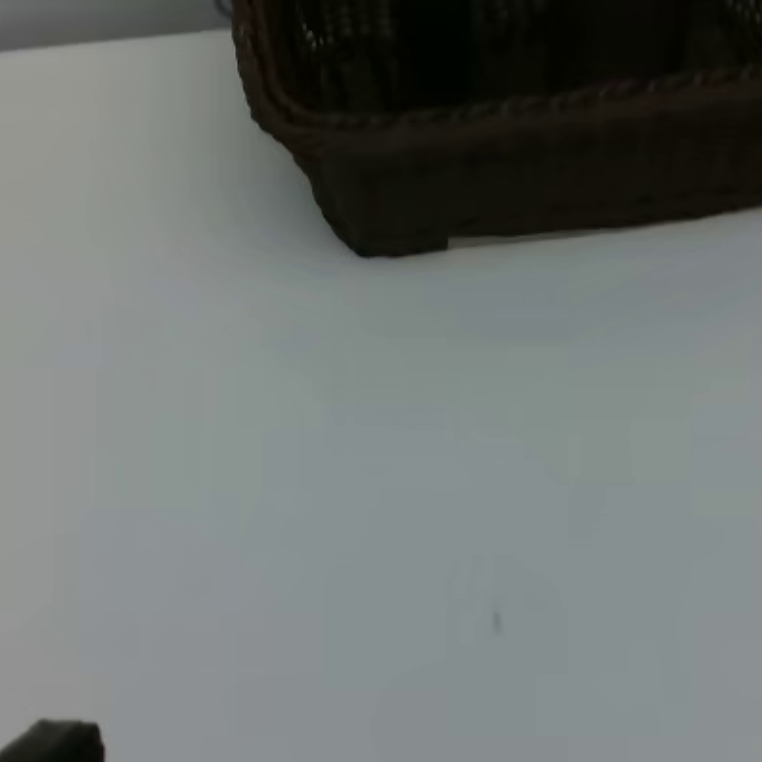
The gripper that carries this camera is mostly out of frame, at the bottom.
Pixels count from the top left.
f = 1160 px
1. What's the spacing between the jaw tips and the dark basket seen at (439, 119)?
38.1 cm
